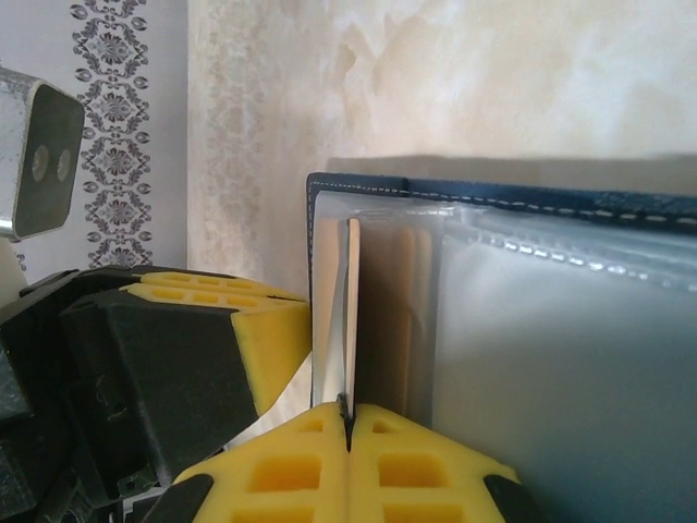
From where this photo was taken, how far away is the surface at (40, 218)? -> Close to 12.8 cm.
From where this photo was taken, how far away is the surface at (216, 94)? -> Close to 30.9 cm.
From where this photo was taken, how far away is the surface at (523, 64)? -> Close to 7.4 cm.
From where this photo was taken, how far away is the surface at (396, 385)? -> Close to 10.6 cm.
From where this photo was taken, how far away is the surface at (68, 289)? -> Close to 13.3 cm.
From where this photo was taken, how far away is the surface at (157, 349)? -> Close to 11.8 cm.
